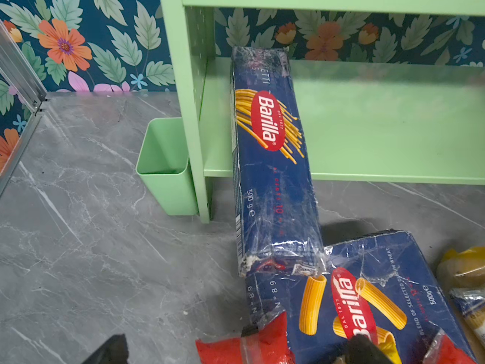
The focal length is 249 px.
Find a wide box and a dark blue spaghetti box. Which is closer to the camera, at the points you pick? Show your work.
Wide box: pixel (356, 302), depth ≈ 26.1 cm
Dark blue spaghetti box: pixel (273, 197), depth ≈ 19.8 cm
Comparison: 19.8 < 26.1
Closer: dark blue spaghetti box
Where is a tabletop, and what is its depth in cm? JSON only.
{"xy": [71, 252], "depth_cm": 34.8}
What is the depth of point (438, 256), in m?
0.354
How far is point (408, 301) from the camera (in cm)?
26.7
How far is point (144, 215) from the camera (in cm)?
37.8
